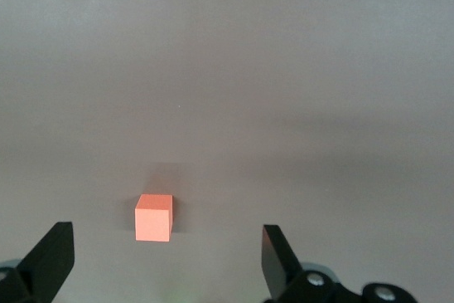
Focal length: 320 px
Query: What's the horizontal offset of the orange block from the tool tip in this view in centimetres?
Result: 5.4 to the left
Query: What is the remaining forward travel for the fingers to reach the orange block in centimetres? Leave out the unit.
Result: 39.3
